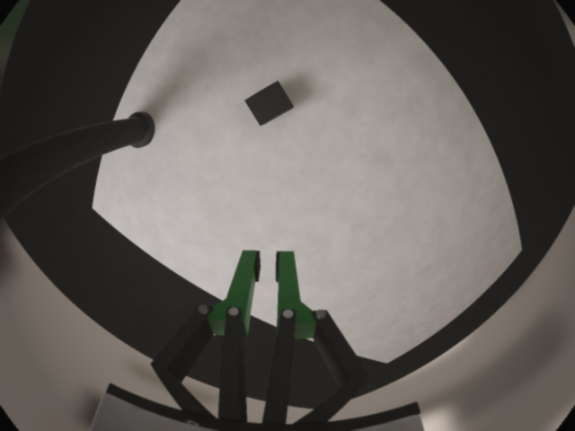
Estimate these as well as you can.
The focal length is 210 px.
the camera and the spot at (316, 53) more than 0.5 metres apart? (Y/N)
=> N
Which sits further from the lens, the box at (269, 103) or the spot at (367, 252)?
=> spot at (367, 252)
What's the range from the camera to the spot at (389, 128) in metres?
=> 0.409
For the spot at (105, 120) and the spot at (272, 332), whose distance to the camera is larger?
=> spot at (272, 332)
